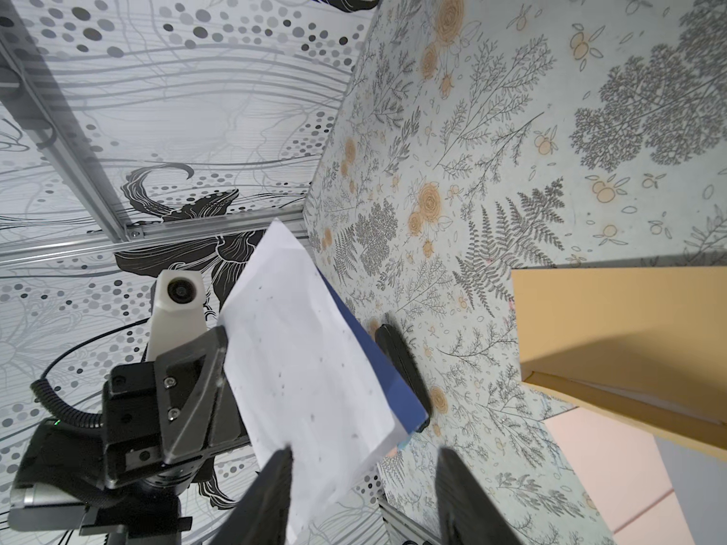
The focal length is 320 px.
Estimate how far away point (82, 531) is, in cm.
23.7
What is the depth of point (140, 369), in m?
0.219
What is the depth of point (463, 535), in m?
0.071
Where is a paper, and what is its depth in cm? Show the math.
Position in the image: (299, 372)
Opposite edges: (240, 276), (348, 489)
Span in pixels = √((348 − 240)² + (489 − 276)²) = 239 px
Physical span ≈ 12.1 cm
Distance from the camera = focal length × physical span / span in pixels = 320 × 12.1 / 239 = 16.2 cm
